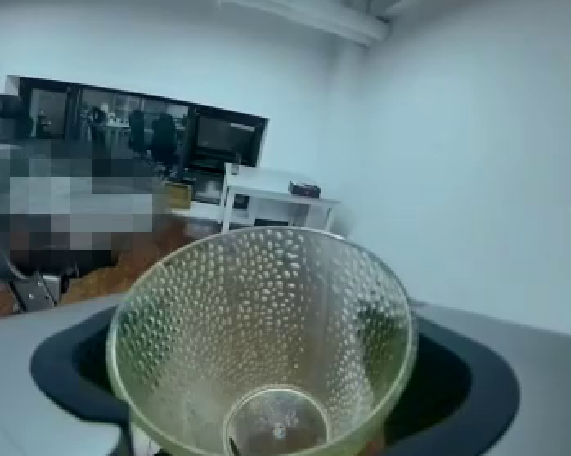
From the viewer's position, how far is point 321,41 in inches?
80.92

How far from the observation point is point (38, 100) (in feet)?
6.018

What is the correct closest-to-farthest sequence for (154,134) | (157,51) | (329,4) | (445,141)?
(445,141)
(329,4)
(157,51)
(154,134)

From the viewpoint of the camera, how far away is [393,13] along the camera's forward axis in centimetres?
141.9

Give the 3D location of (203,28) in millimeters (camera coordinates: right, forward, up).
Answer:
(-774, 1808, 1901)

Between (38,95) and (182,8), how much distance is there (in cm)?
205.9

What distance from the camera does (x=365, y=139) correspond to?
76.14 inches

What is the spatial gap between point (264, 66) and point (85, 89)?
79.33 inches

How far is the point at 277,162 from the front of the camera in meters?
2.520

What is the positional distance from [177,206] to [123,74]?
1.531m

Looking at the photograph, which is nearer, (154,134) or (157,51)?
(157,51)

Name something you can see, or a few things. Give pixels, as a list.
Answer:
- cup [264, 358]

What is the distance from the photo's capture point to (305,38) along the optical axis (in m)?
2.018

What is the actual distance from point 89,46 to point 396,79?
295.1 centimetres

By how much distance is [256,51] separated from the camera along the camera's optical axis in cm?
200.3

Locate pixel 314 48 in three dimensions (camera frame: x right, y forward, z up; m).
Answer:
(0.338, 2.076, 1.787)

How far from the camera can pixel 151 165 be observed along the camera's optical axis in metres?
2.451

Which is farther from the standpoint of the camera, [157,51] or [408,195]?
[157,51]
